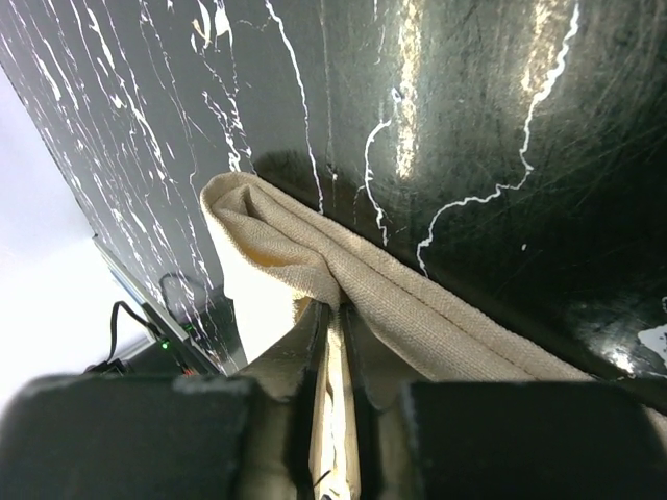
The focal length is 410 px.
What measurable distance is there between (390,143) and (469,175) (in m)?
0.023

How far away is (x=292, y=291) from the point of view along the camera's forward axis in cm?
13.9

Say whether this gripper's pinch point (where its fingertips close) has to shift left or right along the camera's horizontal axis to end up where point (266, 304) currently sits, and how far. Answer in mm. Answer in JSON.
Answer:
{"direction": "left", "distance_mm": 27}

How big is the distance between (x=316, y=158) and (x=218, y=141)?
0.065 m

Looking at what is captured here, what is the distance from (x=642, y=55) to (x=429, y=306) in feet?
0.253

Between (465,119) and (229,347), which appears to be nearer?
(465,119)

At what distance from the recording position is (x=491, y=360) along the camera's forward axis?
107mm

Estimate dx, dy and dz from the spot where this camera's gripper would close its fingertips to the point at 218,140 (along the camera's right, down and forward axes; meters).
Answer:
(-0.050, -0.069, 0.026)

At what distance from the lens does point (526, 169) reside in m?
0.082

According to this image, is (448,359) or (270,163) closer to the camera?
(448,359)

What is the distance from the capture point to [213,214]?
0.532 ft

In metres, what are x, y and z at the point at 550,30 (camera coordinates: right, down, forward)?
(0.036, -0.037, 0.067)

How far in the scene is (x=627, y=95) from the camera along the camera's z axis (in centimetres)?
6.4

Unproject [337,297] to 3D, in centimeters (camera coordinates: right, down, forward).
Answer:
(0.0, 1.5, 13.8)

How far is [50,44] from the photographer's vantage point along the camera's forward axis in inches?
11.52

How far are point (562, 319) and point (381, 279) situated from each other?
0.052 m

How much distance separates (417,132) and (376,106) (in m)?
0.013

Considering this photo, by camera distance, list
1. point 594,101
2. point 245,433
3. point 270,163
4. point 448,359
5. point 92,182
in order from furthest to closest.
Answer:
point 92,182
point 270,163
point 448,359
point 594,101
point 245,433

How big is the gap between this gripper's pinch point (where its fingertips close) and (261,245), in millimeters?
35

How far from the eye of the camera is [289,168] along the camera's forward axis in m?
0.146

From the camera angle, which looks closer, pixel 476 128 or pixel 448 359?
pixel 476 128

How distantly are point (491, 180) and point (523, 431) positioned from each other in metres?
0.069

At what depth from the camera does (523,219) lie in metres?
0.088

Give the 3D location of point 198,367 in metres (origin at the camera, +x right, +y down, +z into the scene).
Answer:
(-0.181, 0.147, 0.530)

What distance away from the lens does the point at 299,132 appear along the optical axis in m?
0.131

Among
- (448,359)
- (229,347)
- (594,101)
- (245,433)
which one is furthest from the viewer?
(229,347)

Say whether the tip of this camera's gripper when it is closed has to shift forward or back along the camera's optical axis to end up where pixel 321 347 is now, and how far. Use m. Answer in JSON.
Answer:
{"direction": "back", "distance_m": 0.040}
